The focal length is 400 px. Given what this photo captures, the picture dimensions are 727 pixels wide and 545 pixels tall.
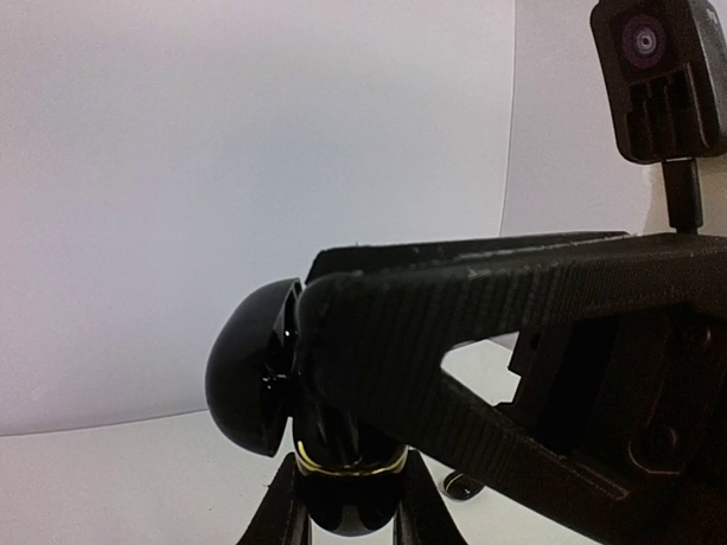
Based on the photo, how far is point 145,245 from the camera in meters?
0.494

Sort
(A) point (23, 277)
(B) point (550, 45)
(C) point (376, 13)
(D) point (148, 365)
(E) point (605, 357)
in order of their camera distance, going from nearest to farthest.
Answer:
(E) point (605, 357) < (A) point (23, 277) < (D) point (148, 365) < (C) point (376, 13) < (B) point (550, 45)

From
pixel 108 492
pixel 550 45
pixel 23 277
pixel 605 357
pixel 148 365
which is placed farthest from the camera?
pixel 550 45

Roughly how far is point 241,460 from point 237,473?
26mm

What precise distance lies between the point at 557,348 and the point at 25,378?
2.098 ft

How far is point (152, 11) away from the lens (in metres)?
0.402

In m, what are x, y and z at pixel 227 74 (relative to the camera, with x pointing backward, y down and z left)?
(-0.491, -0.275, 0.189)

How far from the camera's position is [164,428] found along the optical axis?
20.53 inches

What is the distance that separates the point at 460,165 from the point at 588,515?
816 millimetres

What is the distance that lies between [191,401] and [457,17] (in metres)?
0.879

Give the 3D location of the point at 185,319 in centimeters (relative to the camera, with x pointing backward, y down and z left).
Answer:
(-55.6, 7.1, 26.3)

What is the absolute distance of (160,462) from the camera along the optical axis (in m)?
0.449

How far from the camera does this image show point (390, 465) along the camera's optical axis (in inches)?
3.00

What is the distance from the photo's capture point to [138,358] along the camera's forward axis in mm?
524

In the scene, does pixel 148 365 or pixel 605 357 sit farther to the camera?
pixel 148 365

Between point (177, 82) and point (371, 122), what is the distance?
1.076ft

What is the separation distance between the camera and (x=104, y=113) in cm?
41.3

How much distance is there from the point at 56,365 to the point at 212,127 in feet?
1.344

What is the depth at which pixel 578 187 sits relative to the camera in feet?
2.571

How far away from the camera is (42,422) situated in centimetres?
44.5

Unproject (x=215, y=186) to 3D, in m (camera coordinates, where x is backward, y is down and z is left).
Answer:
(-0.531, -0.120, 0.207)

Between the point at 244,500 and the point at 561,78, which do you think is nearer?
the point at 244,500

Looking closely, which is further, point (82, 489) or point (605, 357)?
point (82, 489)
